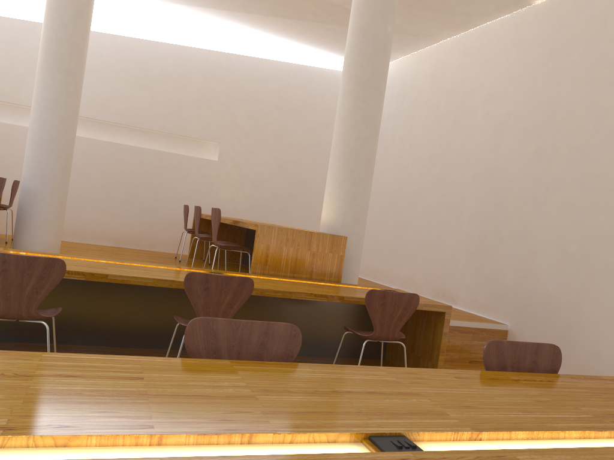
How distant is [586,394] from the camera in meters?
1.77

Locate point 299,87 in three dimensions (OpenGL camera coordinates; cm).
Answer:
(-11, 214, -794)

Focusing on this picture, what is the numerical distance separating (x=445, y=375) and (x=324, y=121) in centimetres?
671

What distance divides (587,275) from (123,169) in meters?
5.65

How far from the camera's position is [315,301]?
166 inches

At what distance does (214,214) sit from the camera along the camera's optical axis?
4547 millimetres

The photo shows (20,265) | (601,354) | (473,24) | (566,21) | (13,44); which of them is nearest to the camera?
(20,265)

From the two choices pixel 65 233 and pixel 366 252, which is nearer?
pixel 65 233

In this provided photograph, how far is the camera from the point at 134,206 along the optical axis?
722 centimetres

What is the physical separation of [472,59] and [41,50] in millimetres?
4522

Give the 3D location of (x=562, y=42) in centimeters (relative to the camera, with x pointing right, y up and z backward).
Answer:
(231, 170, -481)

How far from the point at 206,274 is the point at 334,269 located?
1636 mm

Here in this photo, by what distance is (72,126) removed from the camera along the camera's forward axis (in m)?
5.25

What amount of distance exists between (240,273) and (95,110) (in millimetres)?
4233

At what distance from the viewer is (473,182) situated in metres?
5.71

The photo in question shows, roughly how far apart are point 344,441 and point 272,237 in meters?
3.03

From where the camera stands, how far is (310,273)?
13.9 feet

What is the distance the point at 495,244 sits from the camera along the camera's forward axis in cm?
528

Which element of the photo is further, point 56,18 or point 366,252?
point 366,252

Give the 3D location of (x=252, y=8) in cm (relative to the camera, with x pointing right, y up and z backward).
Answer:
(-67, 273, -656)

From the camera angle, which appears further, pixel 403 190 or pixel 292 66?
pixel 292 66

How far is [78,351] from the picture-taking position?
3.46 m

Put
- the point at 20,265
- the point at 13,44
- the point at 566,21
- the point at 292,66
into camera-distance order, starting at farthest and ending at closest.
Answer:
the point at 292,66
the point at 13,44
the point at 566,21
the point at 20,265
